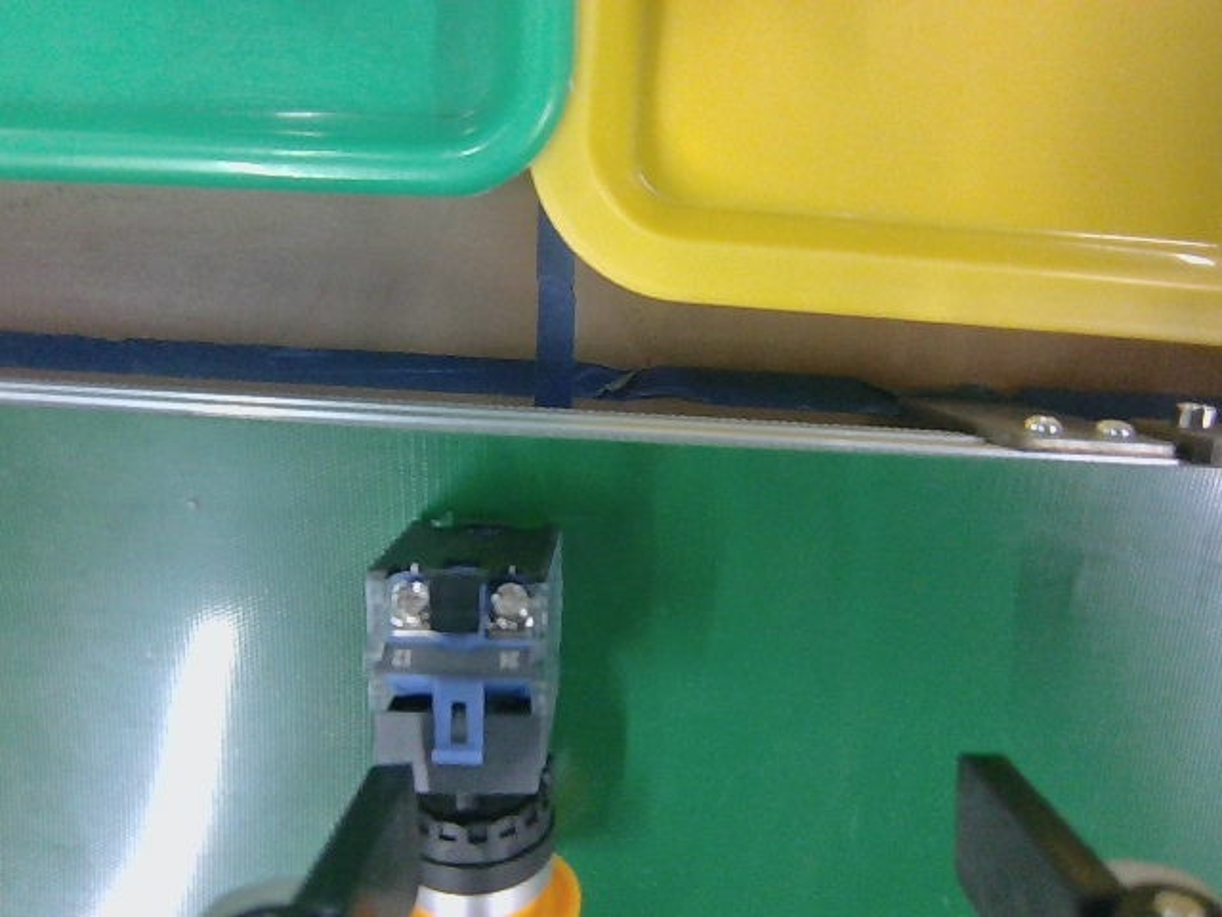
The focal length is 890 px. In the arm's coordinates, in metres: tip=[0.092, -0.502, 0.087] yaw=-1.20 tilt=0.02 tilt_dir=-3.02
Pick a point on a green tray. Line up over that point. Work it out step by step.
Green tray: pixel (396, 96)
Spot straight below the gripper: (673, 726)
Offset right in the image ≈ -0.062 m
Offset up in the image ≈ 0.138 m
Image right, in the arm's axes = (cos(yaw), sin(yaw)) = (cos(-1.20), sin(-1.20)) = (0.362, -0.932)
Image up, in the arm's axes = (-sin(yaw), cos(yaw)) = (0.932, 0.362)
Move = offset right · image right + offset up · image up = -0.062 · (0.362, -0.932) + 0.138 · (0.932, 0.362) = (0.106, 0.108) m
Target = tip + move = (0.092, -0.502) + (0.106, 0.108) = (0.198, -0.394) m
Distance to move = √(0.106² + 0.108²) = 0.151 m
Already lined up (within 0.02 m)? 0.151 ≥ 0.02, so no
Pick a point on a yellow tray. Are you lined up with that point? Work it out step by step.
Yellow tray: pixel (930, 161)
Spot straight below the gripper: (673, 726)
Offset right in the image ≈ 0.070 m
Offset up in the image ≈ 0.122 m
Image right, in the arm's axes = (cos(yaw), sin(yaw)) = (cos(-1.20), sin(-1.20)) = (0.362, -0.932)
Image up, in the arm's axes = (-sin(yaw), cos(yaw)) = (0.932, 0.362)
Move = offset right · image right + offset up · image up = 0.070 · (0.362, -0.932) + 0.122 · (0.932, 0.362) = (0.139, -0.021) m
Target = tip + move = (0.092, -0.502) + (0.139, -0.021) = (0.231, -0.523) m
Distance to move = √(0.139² + (-0.021)²) = 0.141 m
Lined up (within 0.02 m)? 0.141 ≥ 0.02, so no
